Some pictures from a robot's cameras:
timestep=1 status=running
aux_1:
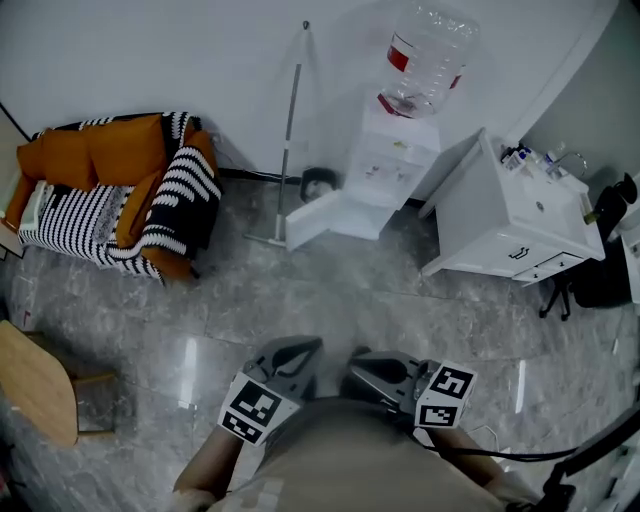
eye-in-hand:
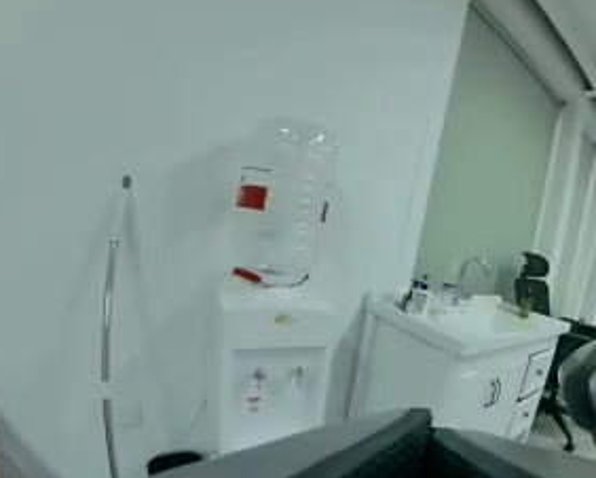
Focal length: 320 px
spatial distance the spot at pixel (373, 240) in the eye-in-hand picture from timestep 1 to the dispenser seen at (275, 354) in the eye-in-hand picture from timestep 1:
25.5 inches.
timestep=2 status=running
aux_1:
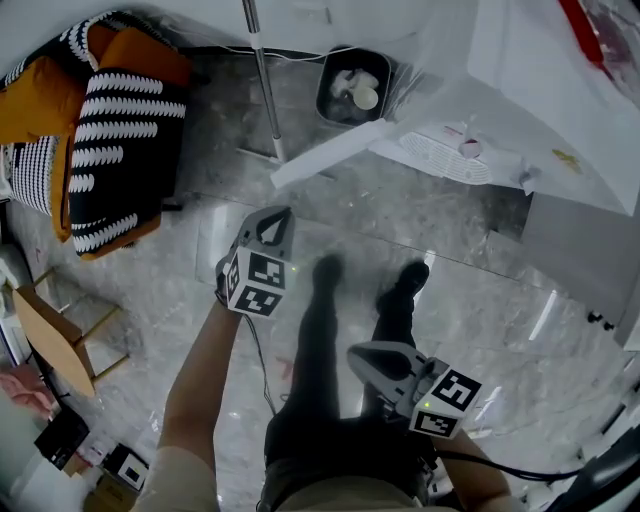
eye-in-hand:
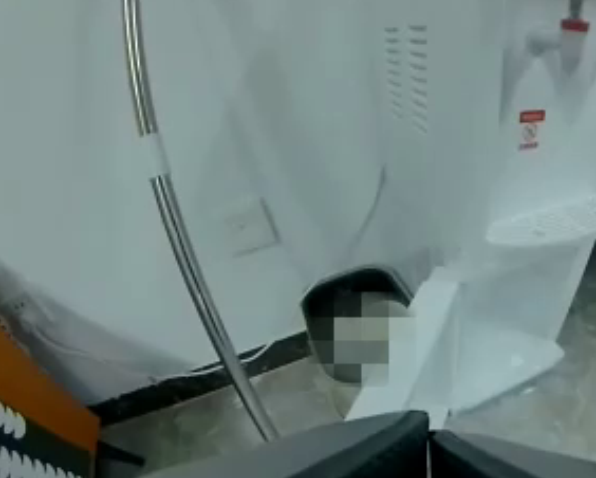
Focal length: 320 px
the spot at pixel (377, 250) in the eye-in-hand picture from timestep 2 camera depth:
26.1 inches.
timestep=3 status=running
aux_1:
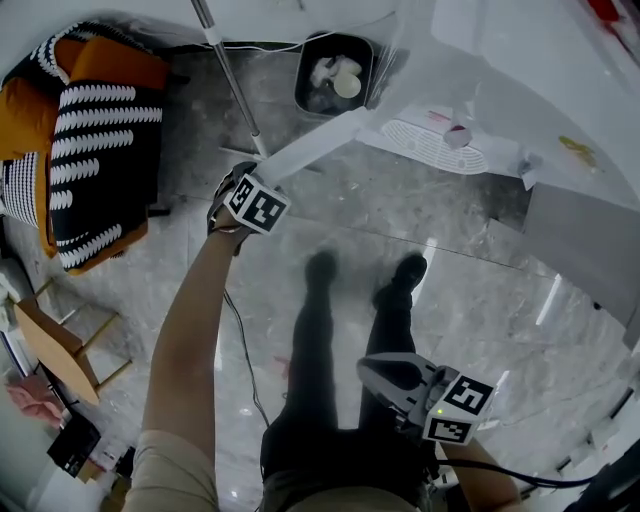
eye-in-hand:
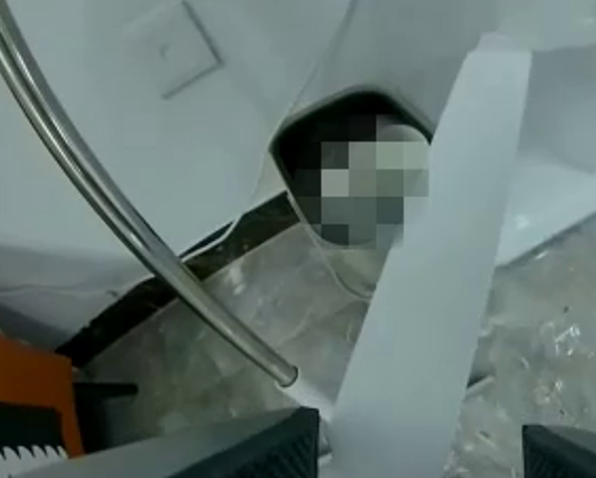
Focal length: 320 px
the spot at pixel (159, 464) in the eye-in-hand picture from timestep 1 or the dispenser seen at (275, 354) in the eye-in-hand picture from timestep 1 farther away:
The spot at pixel (159, 464) in the eye-in-hand picture from timestep 1.
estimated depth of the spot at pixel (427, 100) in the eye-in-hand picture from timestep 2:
12.2 inches.
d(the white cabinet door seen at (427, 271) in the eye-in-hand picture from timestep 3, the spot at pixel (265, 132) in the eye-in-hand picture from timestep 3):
17.1 inches.
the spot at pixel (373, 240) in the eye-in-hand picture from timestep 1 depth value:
50.6 inches.
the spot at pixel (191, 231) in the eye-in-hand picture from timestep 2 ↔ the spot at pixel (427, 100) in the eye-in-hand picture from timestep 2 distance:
17.3 inches.
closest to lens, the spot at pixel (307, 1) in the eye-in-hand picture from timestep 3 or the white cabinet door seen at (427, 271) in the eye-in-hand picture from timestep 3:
The white cabinet door seen at (427, 271) in the eye-in-hand picture from timestep 3.
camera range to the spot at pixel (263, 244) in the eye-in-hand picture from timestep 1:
34.3 inches.
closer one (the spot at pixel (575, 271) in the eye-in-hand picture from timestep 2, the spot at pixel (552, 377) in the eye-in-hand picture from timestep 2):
The spot at pixel (575, 271) in the eye-in-hand picture from timestep 2.
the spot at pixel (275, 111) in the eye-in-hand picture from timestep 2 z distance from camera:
19.9 inches.
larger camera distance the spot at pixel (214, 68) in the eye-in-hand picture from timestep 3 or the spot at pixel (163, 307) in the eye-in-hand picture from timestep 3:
The spot at pixel (163, 307) in the eye-in-hand picture from timestep 3.
